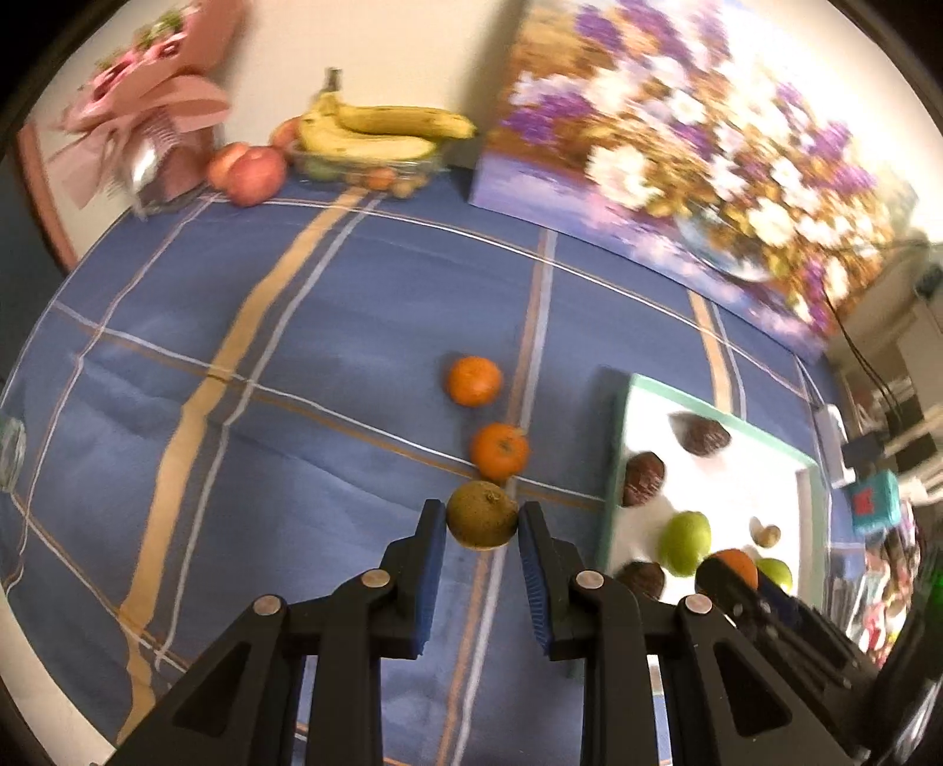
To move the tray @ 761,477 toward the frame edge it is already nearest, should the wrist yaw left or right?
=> left
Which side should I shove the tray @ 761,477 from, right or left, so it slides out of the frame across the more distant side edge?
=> right
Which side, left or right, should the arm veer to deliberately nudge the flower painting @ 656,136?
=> right
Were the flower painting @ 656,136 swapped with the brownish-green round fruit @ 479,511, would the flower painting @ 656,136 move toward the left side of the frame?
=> yes
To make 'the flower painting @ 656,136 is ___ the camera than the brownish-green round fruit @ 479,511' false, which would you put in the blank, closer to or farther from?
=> closer to
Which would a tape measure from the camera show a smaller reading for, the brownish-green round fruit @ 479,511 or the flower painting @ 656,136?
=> the brownish-green round fruit
